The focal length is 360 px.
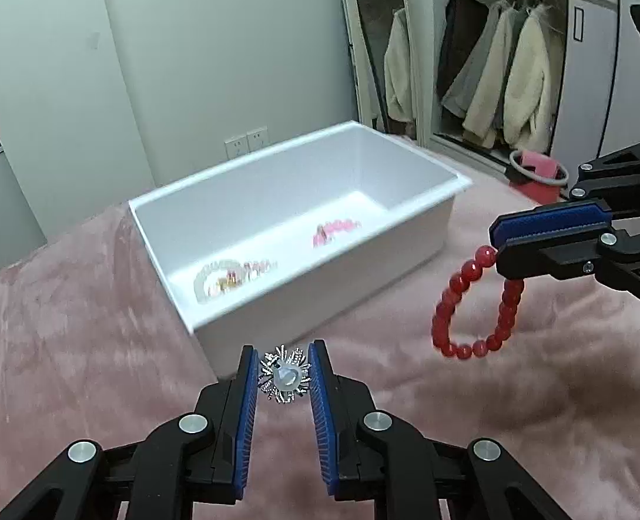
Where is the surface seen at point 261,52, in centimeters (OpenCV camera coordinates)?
(-18.0, -71.0, 107.8)

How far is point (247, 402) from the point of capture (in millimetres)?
89

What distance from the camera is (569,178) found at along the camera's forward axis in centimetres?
123.9

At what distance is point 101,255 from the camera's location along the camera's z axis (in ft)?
1.31

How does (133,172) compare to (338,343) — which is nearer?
(338,343)

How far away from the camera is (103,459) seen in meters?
0.06

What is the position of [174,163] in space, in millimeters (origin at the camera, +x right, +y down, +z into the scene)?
(-481, -326, 1110)

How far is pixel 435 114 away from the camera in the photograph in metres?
1.71

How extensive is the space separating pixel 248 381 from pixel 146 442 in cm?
3.7

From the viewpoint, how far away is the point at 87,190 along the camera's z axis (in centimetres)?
86.5

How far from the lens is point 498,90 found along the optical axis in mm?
1372

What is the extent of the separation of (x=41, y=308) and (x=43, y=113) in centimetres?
66.8

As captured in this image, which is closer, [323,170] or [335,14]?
[323,170]

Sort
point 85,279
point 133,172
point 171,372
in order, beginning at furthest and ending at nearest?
point 133,172
point 85,279
point 171,372

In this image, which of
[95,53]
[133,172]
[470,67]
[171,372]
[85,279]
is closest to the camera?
[171,372]

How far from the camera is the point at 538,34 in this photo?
3.606 feet

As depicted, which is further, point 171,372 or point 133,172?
point 133,172

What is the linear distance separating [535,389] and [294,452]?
0.21 metres

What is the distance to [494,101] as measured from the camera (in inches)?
55.29

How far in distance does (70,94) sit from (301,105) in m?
0.83

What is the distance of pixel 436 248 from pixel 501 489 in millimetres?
342

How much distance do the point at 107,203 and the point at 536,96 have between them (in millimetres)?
1690

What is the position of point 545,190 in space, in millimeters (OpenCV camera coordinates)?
(826, -251, 1111)
